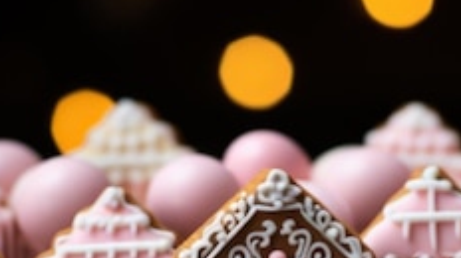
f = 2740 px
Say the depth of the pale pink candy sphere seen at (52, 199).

Approximately 82.1 cm.

